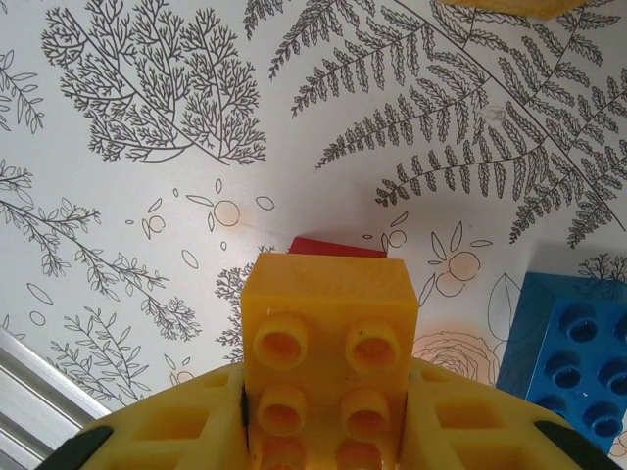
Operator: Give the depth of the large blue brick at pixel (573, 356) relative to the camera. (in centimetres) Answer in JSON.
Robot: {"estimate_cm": 11.3}
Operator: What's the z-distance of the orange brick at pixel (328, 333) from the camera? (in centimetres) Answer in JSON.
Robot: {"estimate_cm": 7.0}
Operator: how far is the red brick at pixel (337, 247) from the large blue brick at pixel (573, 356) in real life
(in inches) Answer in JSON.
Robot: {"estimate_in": 3.1}
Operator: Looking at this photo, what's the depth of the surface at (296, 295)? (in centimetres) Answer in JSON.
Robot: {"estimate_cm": 7.0}
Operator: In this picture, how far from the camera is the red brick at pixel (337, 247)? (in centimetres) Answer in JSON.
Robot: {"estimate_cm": 12.9}
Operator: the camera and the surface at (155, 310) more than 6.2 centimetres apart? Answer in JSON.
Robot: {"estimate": true}
